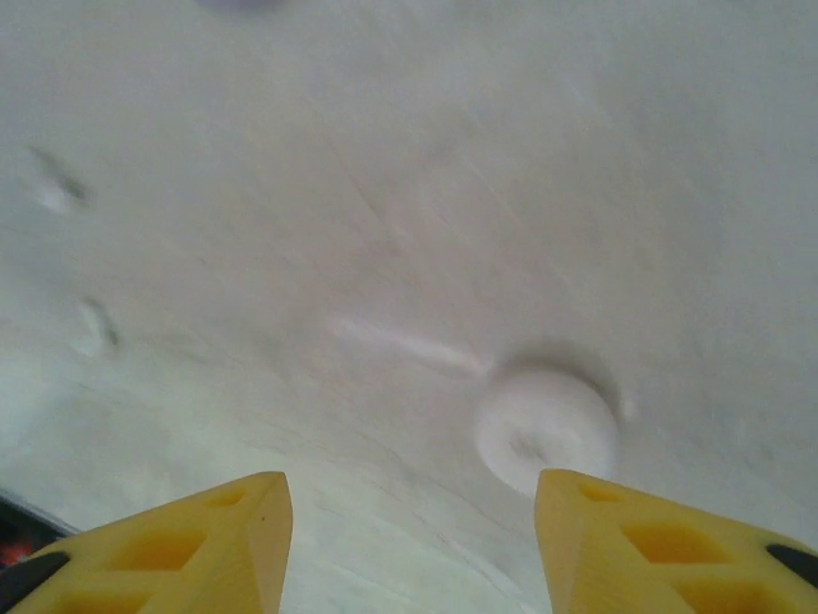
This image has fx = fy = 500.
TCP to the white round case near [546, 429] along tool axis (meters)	0.063
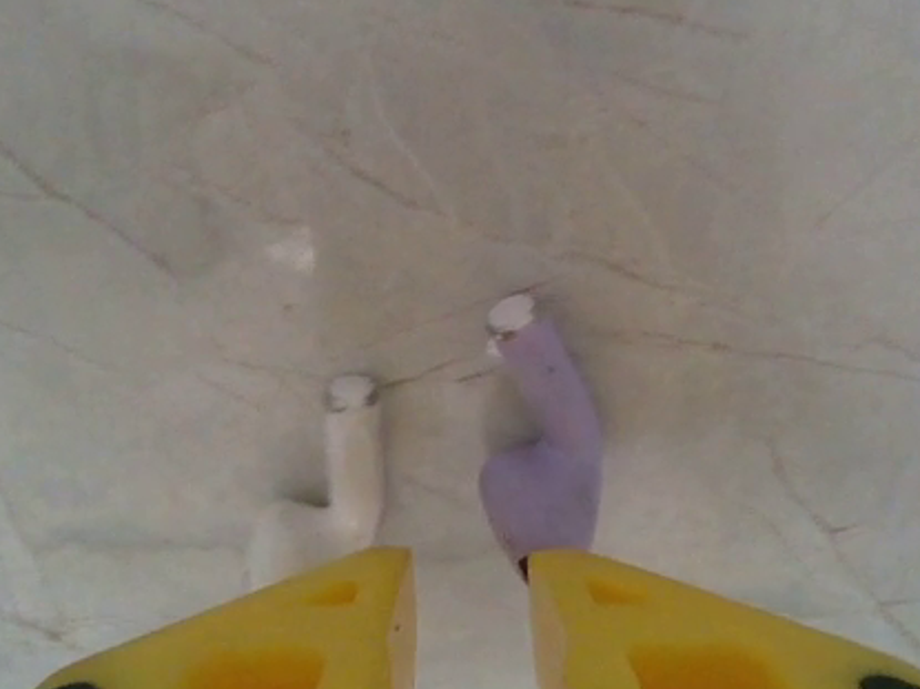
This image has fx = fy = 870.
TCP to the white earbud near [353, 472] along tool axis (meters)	0.013
